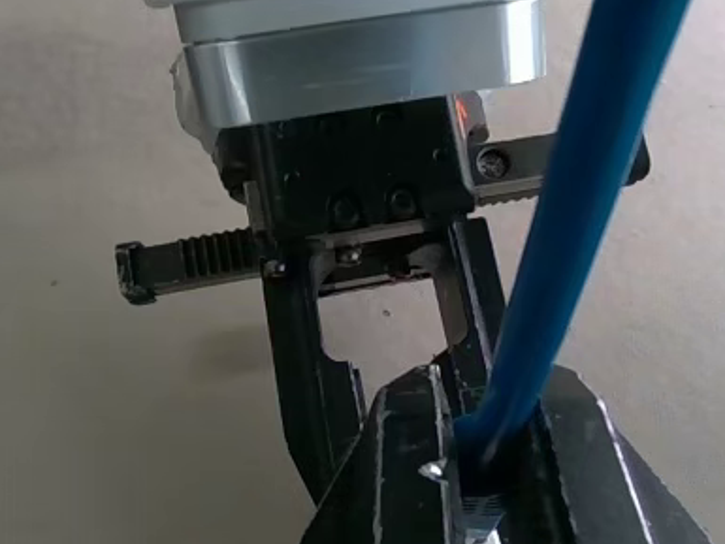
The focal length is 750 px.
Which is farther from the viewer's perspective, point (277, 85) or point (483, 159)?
point (483, 159)

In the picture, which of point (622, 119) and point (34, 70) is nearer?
point (622, 119)

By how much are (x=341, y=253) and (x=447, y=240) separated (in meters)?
0.020

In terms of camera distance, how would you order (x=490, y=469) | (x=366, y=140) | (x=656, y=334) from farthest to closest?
1. (x=656, y=334)
2. (x=366, y=140)
3. (x=490, y=469)

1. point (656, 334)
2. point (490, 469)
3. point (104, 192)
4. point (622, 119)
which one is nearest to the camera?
point (622, 119)

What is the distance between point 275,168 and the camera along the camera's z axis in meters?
0.128

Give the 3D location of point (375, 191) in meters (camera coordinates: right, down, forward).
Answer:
(0.002, -0.014, 0.128)

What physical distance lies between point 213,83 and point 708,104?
0.193 metres

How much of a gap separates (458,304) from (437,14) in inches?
2.71

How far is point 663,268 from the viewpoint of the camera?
7.54 inches

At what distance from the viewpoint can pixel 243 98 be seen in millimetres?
87

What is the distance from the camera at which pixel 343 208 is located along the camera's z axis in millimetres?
129

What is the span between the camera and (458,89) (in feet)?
0.288

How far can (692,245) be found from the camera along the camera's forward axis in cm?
19.6

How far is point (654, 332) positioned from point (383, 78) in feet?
0.402

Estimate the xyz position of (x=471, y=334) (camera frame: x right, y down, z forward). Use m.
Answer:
(0.021, 0.012, 0.137)

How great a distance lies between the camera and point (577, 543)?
61mm

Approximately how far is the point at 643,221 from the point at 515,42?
0.130 metres

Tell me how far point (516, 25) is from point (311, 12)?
0.078 ft

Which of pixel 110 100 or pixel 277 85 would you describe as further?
pixel 110 100

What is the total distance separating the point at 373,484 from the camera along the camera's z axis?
67 mm

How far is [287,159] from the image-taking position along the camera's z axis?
0.128m

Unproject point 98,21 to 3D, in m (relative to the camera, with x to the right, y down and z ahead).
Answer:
(-0.094, -0.089, 0.272)
